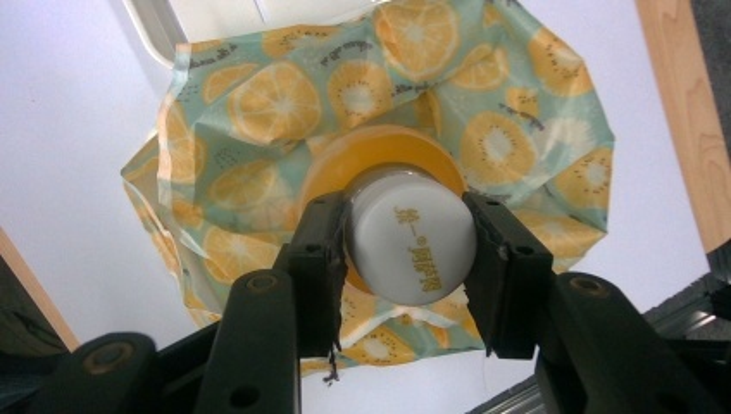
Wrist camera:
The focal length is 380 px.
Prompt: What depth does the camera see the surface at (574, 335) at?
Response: 61 millimetres

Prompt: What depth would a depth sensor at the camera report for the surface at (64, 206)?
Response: 251 millimetres

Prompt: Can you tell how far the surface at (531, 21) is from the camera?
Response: 213 millimetres

